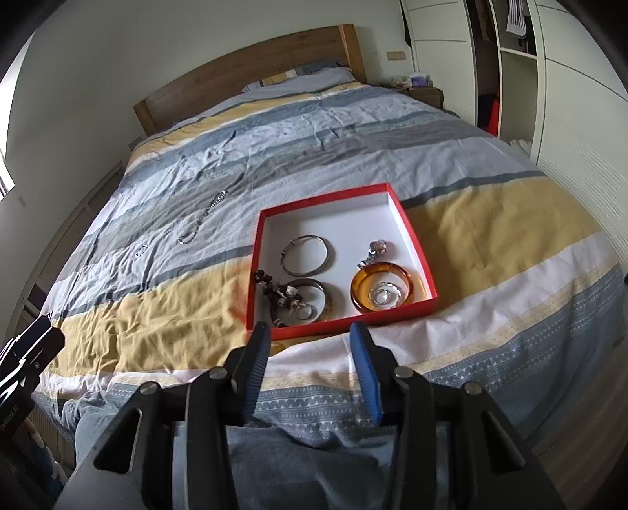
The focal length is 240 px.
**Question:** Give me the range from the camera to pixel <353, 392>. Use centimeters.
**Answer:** 18.4 cm

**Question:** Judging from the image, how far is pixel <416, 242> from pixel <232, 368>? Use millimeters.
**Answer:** 245 mm

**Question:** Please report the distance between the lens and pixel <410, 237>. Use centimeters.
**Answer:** 28.1 cm

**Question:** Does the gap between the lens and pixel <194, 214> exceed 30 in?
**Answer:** no

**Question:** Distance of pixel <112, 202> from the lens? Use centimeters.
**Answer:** 90.6 cm

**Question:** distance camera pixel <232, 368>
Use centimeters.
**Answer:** 8.1 cm

